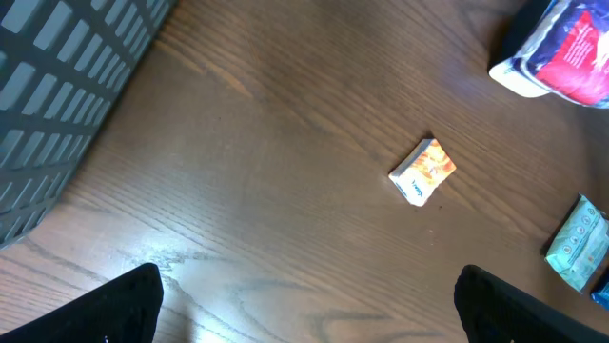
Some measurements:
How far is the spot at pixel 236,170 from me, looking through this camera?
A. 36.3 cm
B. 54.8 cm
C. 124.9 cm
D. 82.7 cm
A.
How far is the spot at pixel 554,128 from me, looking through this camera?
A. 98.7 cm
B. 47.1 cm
B.
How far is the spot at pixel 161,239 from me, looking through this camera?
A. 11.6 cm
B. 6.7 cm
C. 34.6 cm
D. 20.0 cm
C.
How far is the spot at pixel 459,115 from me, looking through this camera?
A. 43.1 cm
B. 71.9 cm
A.
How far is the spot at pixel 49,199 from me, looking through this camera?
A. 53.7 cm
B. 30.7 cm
B.
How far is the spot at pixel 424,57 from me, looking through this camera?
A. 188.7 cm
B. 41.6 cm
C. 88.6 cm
B.
